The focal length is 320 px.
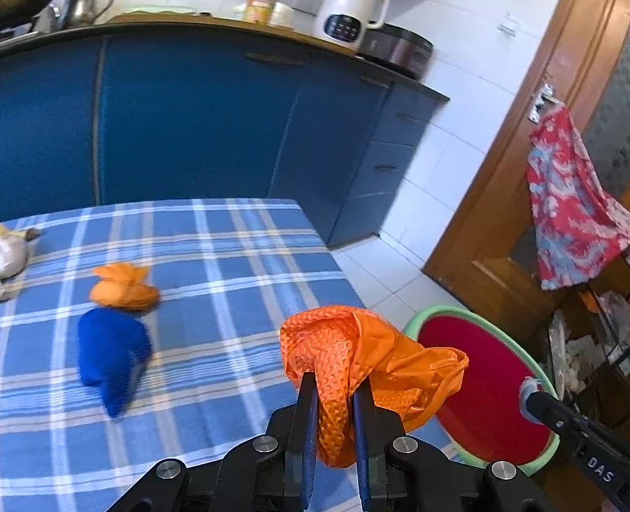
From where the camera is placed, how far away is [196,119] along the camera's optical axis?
23.17 inches

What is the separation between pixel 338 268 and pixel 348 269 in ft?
3.186

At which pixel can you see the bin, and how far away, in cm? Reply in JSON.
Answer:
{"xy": [479, 400], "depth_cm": 42.5}

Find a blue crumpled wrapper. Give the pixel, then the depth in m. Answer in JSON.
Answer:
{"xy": [112, 354], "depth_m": 0.171}

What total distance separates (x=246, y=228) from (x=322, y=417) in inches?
12.36

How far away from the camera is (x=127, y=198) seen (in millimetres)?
579

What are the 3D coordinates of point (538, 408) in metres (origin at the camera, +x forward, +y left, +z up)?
(0.171, -0.165, -0.108)

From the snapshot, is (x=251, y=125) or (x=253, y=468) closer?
(x=253, y=468)

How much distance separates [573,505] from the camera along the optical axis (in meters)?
0.426

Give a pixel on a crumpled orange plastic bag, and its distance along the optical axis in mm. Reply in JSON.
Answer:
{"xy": [371, 359], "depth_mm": 111}

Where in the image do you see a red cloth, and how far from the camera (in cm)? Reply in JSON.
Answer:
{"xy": [577, 216], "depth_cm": 72.8}

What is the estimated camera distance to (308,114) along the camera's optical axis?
799 mm

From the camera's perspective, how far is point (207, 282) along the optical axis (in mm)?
293

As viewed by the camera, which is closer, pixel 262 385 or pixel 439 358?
pixel 439 358

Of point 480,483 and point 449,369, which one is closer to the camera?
point 480,483

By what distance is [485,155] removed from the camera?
3.644 feet

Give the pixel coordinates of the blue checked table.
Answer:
(37,437)

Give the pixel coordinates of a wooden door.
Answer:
[603,128]

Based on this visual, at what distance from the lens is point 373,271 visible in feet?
4.501

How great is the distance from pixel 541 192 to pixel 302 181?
81.4 centimetres

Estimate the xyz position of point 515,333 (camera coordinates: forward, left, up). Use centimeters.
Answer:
(116.8, -88.6, -31.8)

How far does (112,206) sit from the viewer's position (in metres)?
0.353

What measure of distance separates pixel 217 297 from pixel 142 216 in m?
0.166
